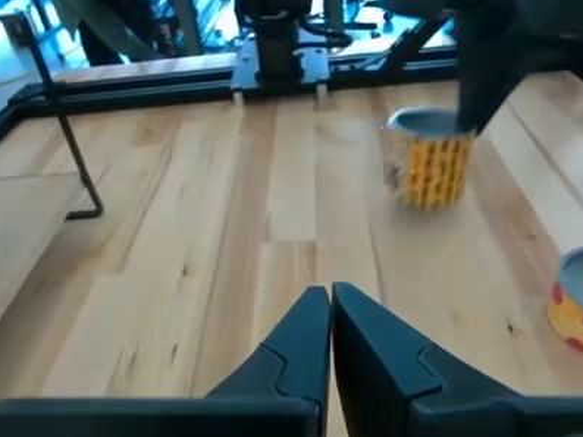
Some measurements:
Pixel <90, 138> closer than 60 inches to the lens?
yes

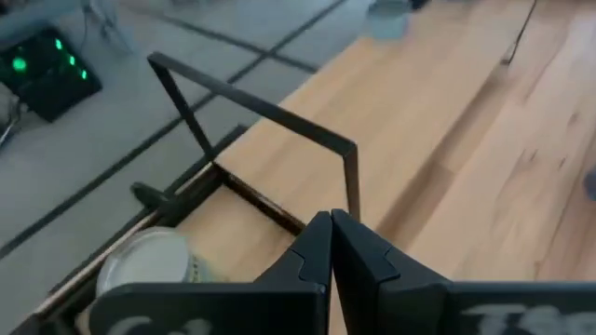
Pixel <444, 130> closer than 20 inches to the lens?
yes

